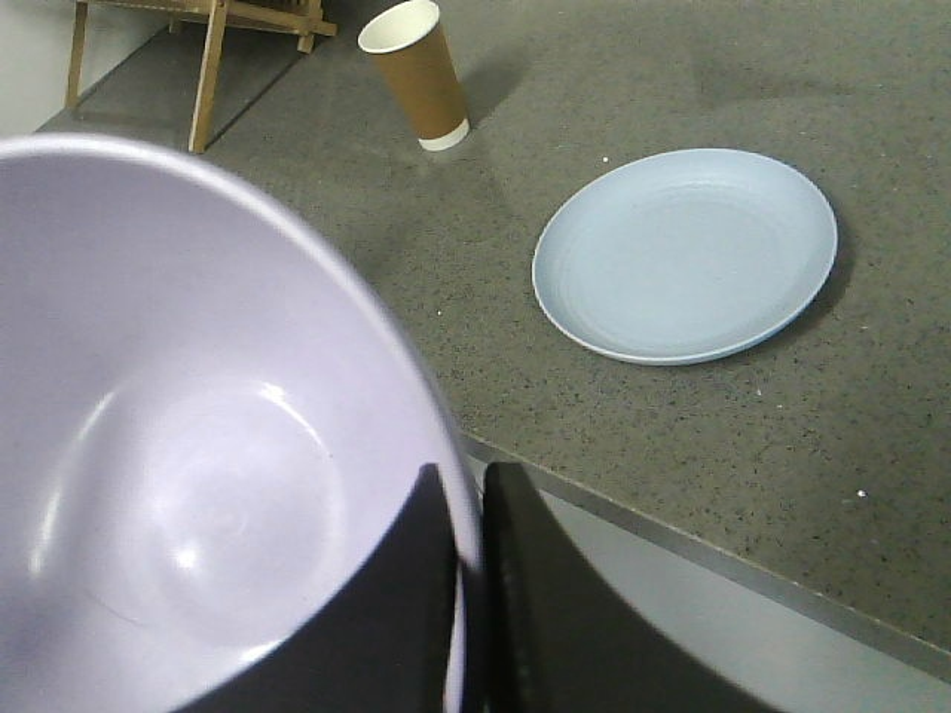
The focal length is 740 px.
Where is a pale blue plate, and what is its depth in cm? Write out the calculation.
Position in the image: (685, 256)
Endpoints: (535, 287), (836, 227)
Apparent span = √((836 − 535)² + (287 − 227)²) = 307 px
Actual span ≈ 21.9 cm
Distance = focal length × actual span ÷ apparent span = 740 × 21.9 ÷ 307 = 52.8 cm
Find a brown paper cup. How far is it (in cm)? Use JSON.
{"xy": [413, 80], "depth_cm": 74.5}
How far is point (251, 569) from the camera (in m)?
0.155
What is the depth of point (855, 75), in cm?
67.5
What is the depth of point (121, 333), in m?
0.157
